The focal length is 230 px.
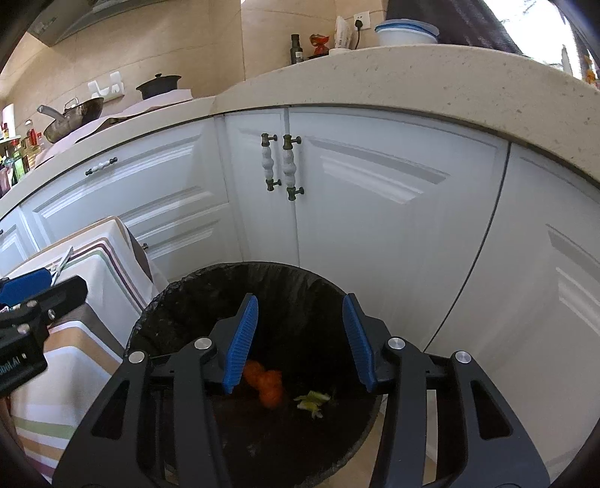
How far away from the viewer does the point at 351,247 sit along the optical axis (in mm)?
349

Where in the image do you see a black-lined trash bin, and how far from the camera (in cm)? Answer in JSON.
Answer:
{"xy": [157, 300], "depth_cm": 24.3}

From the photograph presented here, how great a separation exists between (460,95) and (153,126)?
0.721 metres

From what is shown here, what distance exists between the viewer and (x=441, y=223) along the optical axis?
0.203m

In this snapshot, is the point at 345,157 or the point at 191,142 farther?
the point at 191,142

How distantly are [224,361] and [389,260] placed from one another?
0.858 feet

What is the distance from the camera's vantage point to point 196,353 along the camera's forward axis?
0.226 feet

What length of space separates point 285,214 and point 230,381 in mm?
452

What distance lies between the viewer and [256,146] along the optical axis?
510 millimetres

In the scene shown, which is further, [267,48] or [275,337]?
[267,48]

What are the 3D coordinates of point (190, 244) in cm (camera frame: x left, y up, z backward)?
(40.9, -1.0, -78.9)

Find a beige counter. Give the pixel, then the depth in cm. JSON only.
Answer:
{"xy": [412, 78], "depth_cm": 13.6}

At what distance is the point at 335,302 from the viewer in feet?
0.831

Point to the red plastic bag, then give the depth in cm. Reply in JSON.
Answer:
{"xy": [266, 382], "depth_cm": 29.7}

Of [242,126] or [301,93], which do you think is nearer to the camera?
[301,93]

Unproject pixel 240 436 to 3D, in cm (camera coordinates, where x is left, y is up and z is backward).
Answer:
(8.6, -27.4, -23.2)

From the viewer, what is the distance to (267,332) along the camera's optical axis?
314 mm

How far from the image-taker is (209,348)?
73 millimetres

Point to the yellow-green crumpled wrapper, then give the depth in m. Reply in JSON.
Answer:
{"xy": [313, 399], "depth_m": 0.278}

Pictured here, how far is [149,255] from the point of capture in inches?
27.77

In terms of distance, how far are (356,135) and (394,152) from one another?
0.059 meters
